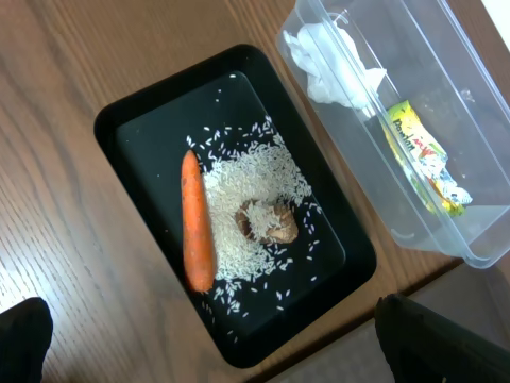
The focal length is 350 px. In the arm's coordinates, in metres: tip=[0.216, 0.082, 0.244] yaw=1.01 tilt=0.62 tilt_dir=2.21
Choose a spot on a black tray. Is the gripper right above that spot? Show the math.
Black tray: at (129, 128)
Spot straight below the gripper: (149, 255)
Gap right in the picture ≈ -0.025 m
Gap up in the picture ≈ 0.126 m
Picture right, in the arm's axes = (cos(yaw), sin(yaw)) = (cos(1.01), sin(1.01)) = (0.532, 0.847)
Picture up, in the arm's axes = (-sin(yaw), cos(yaw)) = (-0.847, 0.532)
Move = gap right × picture right + gap up × picture up = -0.025 × (0.532, 0.847) + 0.126 × (-0.847, 0.532) = (-0.120, 0.046) m
Goal = tip + move = (0.216, 0.082) + (-0.120, 0.046) = (0.096, 0.128) m
Length of the move = √((-0.120)² + 0.046²) = 0.129 m
Lined up (within 0.02 m)? 0.129 ≥ 0.02, so no
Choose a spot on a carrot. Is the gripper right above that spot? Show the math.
Carrot: at (197, 217)
Spot straight below the gripper: (149, 255)
Gap right in the picture ≈ 0.042 m
Gap up in the picture ≈ 0.037 m
Picture right, in the arm's axes = (cos(yaw), sin(yaw)) = (cos(1.01), sin(1.01)) = (0.532, 0.847)
Picture up, in the arm's axes = (-sin(yaw), cos(yaw)) = (-0.847, 0.532)
Move = gap right × picture right + gap up × picture up = 0.042 × (0.532, 0.847) + 0.037 × (-0.847, 0.532) = (-0.009, 0.055) m
Goal = tip + move = (0.216, 0.082) + (-0.009, 0.055) = (0.207, 0.137) m
Length of the move = √((-0.009)² + 0.055²) = 0.056 m
Lined up (within 0.02 m)? 0.056 ≥ 0.02, so no
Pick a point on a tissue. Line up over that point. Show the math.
Tissue: at (335, 64)
Spot straight below the gripper: (149, 255)
Gap right in the picture ≈ 0.165 m
Gap up in the picture ≈ 0.184 m
Picture right, in the arm's axes = (cos(yaw), sin(yaw)) = (cos(1.01), sin(1.01)) = (0.532, 0.847)
Picture up, in the arm's axes = (-sin(yaw), cos(yaw)) = (-0.847, 0.532)
Move = gap right × picture right + gap up × picture up = 0.165 × (0.532, 0.847) + 0.184 × (-0.847, 0.532) = (-0.068, 0.238) m
Goal = tip + move = (0.216, 0.082) + (-0.068, 0.238) = (0.148, 0.320) m
Length of the move = √((-0.068)² + 0.238²) = 0.248 m
Lined up before the move (within 0.02 m)? 0.248 ≥ 0.02, so no
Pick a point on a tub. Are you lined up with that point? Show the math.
Tub: at (483, 160)
Spot straight below the gripper: (149, 255)
Gap right in the picture ≈ 0.357 m
Gap up in the picture ≈ 0.104 m
Picture right, in the arm's axes = (cos(yaw), sin(yaw)) = (cos(1.01), sin(1.01)) = (0.532, 0.847)
Picture up, in the arm's axes = (-sin(yaw), cos(yaw)) = (-0.847, 0.532)
Move = gap right × picture right + gap up × picture up = 0.357 × (0.532, 0.847) + 0.104 × (-0.847, 0.532) = (0.102, 0.358) m
Goal = tip + move = (0.216, 0.082) + (0.102, 0.358) = (0.318, 0.440) m
Length of the move = √(0.102² + 0.358²) = 0.372 m
Lined up (within 0.02 m)? 0.372 ≥ 0.02, so no
